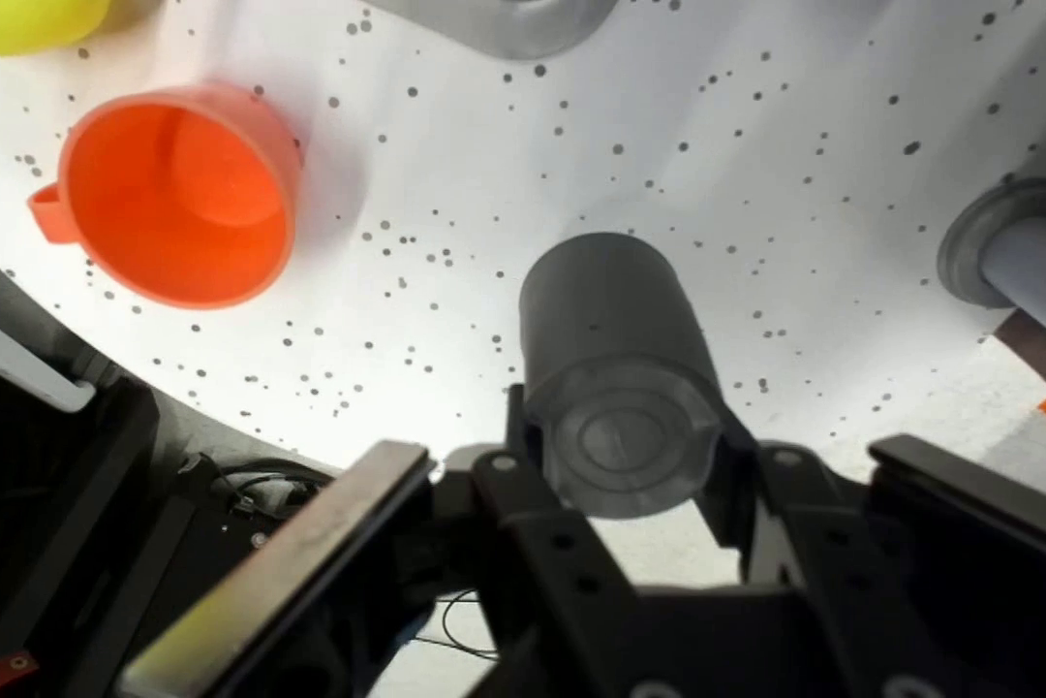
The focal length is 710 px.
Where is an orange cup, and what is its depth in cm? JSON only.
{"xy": [171, 195], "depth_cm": 21.2}
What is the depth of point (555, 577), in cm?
8.8
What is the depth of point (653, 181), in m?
0.213
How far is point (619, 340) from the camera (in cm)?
14.6
